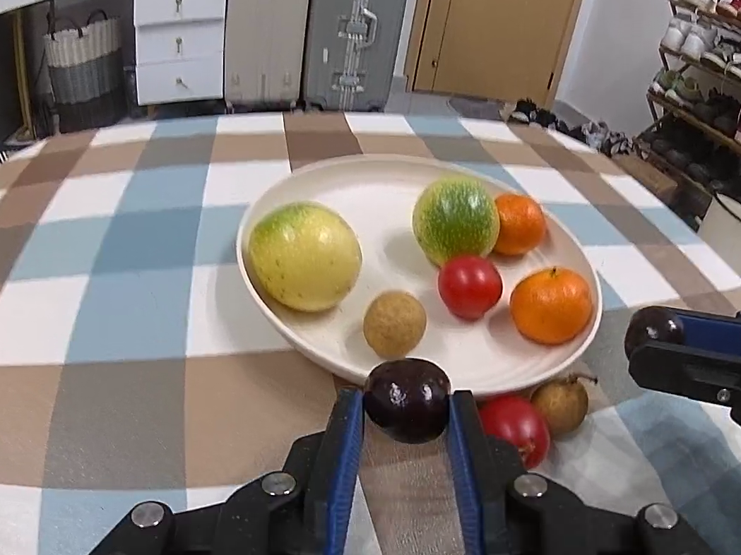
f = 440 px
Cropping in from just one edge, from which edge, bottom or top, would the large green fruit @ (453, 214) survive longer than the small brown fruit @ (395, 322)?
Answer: bottom
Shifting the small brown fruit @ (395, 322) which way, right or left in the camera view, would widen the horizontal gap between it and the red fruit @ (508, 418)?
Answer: left
